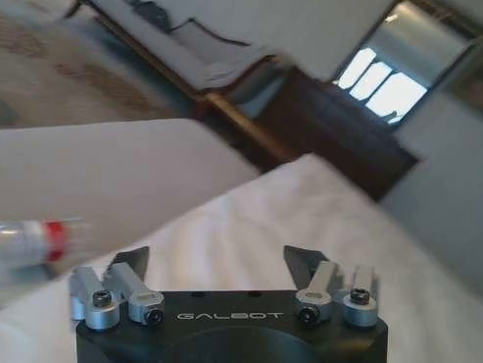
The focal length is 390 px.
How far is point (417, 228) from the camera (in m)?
3.235
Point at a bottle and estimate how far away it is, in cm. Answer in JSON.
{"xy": [16, 244], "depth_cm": 50.0}
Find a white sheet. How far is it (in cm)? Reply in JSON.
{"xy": [449, 340], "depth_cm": 82.4}
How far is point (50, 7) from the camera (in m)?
3.388
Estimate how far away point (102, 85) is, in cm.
260.9
